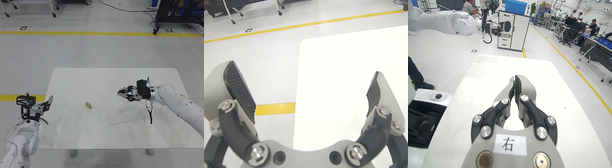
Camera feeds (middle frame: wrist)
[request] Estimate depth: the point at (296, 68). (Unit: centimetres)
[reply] 151.0 cm
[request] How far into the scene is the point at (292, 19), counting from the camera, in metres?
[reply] 2.316 m
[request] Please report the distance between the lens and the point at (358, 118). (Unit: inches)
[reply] 11.3 in
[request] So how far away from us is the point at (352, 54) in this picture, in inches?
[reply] 15.9 in
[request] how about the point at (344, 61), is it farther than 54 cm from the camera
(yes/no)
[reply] no
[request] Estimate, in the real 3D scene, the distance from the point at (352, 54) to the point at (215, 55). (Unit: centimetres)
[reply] 230.1 cm
